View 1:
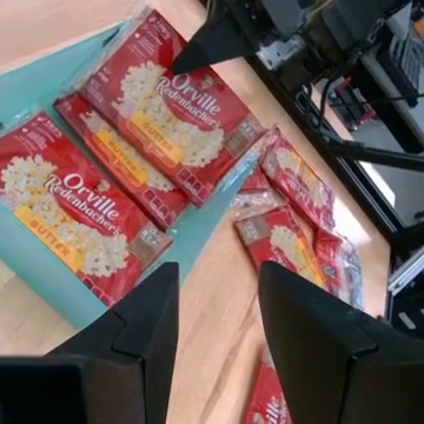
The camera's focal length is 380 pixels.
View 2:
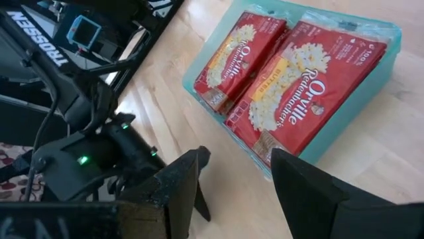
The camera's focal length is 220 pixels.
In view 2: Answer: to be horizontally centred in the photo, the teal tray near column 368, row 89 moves left.
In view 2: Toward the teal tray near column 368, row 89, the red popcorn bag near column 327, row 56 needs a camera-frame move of 3.9 centimeters to the right, 3.5 centimeters down and 0.5 centimeters back.
